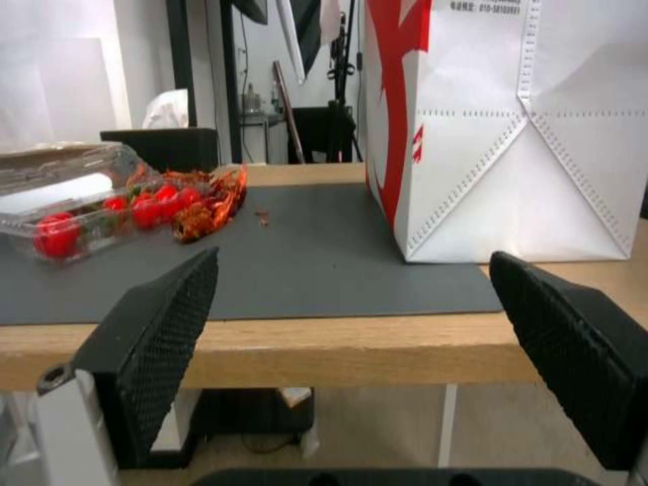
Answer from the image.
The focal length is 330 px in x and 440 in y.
Operator: How far away from the viewer does the takeout bag at <514, 136> sit? Use centimeters.
Robot: Roughly 25.4 cm from the viewpoint.
Operator: Range to point <434, 319>? Use centimeters.
Robot: About 20.4 cm.
Operator: How far does the camera sit from point <32, 93>? Use centimeters.
Robot: Point <32, 93> sits about 81.5 cm away.
Operator: If you measured straight from point <32, 93> to the takeout bag at <514, 136> with a ruler, what would you get? Use centimeters.
Robot: Somewhere around 105.9 cm.
